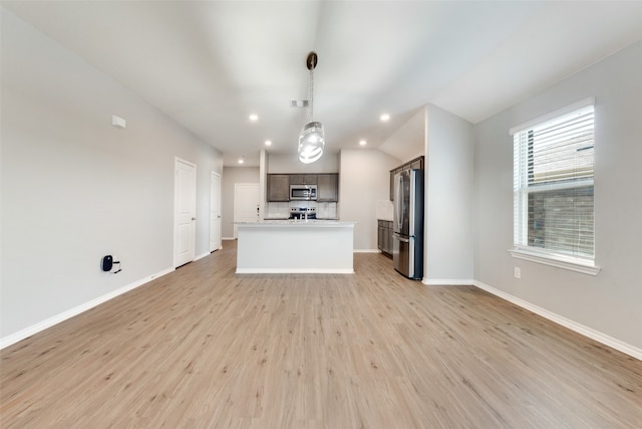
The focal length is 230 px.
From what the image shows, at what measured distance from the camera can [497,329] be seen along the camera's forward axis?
2271 mm

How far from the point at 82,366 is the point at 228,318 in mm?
1075

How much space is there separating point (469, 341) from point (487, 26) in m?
2.87

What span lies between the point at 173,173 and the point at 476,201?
5270 mm

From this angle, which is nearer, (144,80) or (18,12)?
(18,12)

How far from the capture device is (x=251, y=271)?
13.8ft

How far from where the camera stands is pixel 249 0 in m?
1.83

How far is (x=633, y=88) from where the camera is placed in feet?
6.15

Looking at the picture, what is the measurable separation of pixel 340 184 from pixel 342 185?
77mm

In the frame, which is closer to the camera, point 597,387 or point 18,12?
point 597,387

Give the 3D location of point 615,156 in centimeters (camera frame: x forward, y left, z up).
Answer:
(197, -256, 51)

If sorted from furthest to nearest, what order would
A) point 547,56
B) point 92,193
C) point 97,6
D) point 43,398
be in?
point 92,193
point 547,56
point 97,6
point 43,398

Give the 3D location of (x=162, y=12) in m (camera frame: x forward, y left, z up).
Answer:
(1.94, 1.36, 1.72)

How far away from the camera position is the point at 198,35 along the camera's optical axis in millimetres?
2186

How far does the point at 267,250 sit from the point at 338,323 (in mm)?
2249

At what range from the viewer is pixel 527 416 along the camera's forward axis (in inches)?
51.1

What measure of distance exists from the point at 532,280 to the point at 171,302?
4378mm

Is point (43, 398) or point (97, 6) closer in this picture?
point (43, 398)

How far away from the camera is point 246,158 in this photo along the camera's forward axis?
712cm

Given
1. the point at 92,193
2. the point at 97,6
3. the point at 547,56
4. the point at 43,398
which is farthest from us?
the point at 92,193

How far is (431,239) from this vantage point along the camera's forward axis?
3605 mm

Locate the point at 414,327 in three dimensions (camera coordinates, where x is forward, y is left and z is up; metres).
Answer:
(2.30, -0.95, -1.14)

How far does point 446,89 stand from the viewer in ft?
10.3
